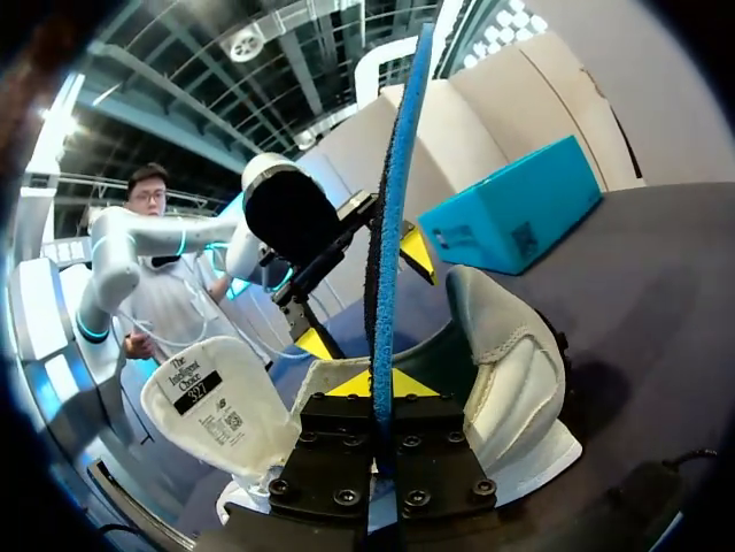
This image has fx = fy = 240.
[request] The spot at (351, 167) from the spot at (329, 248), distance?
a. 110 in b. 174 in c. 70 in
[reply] c
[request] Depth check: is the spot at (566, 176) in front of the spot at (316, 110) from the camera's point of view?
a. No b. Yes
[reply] b
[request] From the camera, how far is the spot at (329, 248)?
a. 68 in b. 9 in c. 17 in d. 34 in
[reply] b
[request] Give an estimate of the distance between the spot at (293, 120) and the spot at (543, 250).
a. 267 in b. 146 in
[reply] a
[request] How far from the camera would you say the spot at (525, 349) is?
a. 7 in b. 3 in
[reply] b
